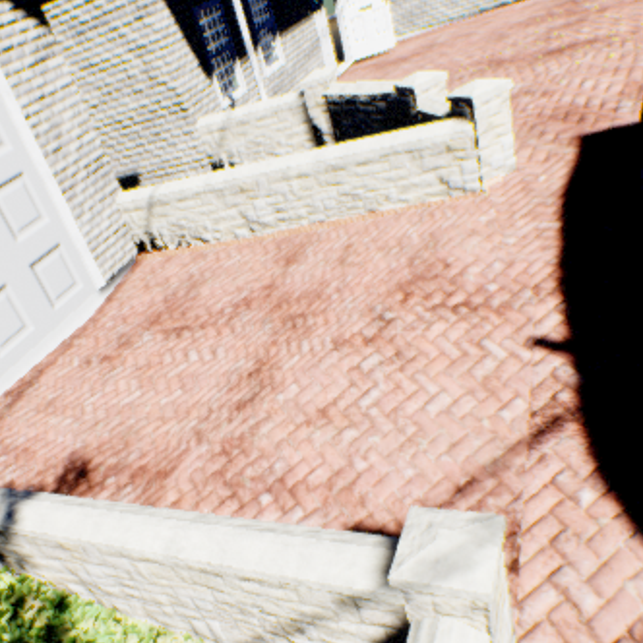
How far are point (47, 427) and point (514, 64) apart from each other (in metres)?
9.45

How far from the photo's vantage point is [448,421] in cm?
498

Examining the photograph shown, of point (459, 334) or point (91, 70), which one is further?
point (91, 70)

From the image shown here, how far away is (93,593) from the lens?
171 inches

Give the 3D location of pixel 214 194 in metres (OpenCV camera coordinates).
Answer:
(-1.43, -1.59, 8.13)

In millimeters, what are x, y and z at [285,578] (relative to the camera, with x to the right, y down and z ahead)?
(-199, 1409, 3244)

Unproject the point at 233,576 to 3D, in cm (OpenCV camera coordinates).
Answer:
(-52, 151, 347)

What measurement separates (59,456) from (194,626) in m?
2.58

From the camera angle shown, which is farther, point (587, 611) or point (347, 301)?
point (347, 301)

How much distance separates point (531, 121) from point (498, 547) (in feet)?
21.9

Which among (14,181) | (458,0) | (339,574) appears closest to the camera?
(339,574)

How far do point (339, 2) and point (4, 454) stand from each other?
14.8 meters

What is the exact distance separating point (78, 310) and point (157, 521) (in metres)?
5.00

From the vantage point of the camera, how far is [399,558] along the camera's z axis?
2.89 metres

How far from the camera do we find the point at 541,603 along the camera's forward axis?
12.6 feet

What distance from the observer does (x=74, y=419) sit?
626 centimetres

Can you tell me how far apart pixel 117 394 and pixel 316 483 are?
2.78 metres

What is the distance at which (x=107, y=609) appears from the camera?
440 cm

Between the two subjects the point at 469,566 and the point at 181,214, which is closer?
the point at 469,566

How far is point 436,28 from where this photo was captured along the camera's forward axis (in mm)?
18428

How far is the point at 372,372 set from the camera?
5508 millimetres

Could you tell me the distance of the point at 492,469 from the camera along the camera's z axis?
460 centimetres

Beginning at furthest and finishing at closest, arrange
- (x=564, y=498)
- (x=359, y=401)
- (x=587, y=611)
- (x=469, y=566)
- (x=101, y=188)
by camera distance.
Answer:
(x=101, y=188), (x=359, y=401), (x=564, y=498), (x=587, y=611), (x=469, y=566)
